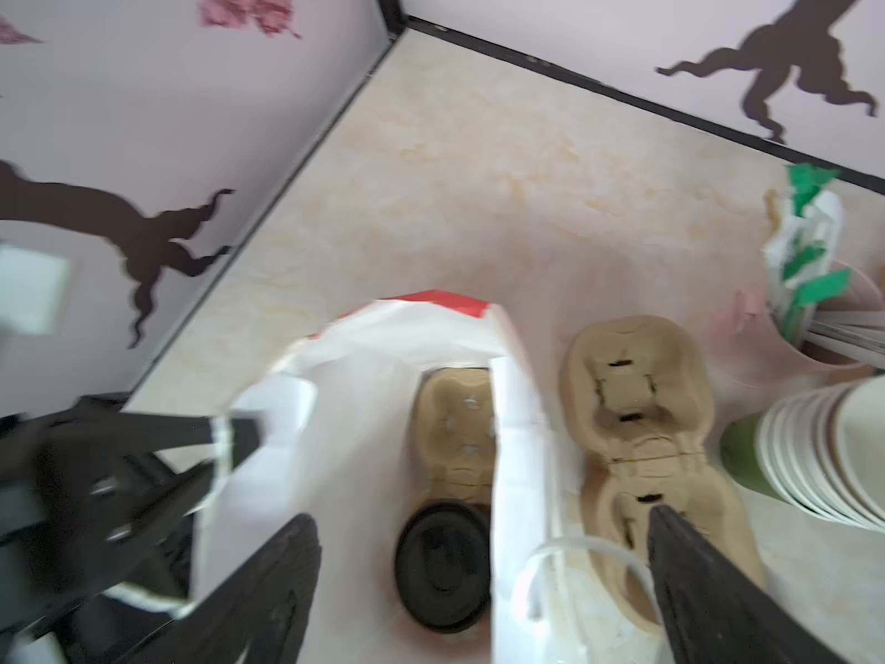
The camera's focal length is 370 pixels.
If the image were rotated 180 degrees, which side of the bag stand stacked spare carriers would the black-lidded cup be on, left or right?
right

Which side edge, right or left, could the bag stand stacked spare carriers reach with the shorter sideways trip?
right

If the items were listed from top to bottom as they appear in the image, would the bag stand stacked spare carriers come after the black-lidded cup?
no

